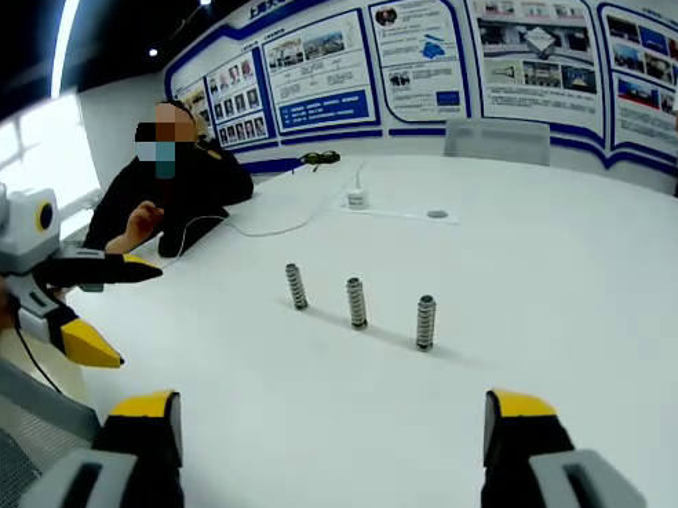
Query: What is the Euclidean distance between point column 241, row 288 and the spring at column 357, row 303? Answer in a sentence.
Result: Between point column 241, row 288 and the spring at column 357, row 303, the distance is 20.2 cm.
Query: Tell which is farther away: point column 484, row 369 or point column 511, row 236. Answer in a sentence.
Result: Of point column 484, row 369 and point column 511, row 236, the one farther from the camera is point column 511, row 236.
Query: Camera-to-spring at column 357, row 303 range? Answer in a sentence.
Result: The image puts the spring at column 357, row 303 at a depth of 28.5 cm.
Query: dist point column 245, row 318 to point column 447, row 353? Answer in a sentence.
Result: The vector from point column 245, row 318 to point column 447, row 353 has a length of 23.7 cm.
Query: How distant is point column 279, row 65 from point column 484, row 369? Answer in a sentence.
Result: As the crow flies, point column 484, row 369 to point column 279, row 65 is 309.3 cm.
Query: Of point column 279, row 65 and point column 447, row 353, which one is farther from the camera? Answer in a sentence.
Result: Of the pair point column 447, row 353 and point column 279, row 65, the one farther out is point column 279, row 65.
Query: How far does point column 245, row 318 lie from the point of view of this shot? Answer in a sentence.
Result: Measured from the camera, point column 245, row 318 is 34.1 cm away.
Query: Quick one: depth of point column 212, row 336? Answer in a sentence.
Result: From the viewpoint of this photo, point column 212, row 336 is 31.7 cm away.
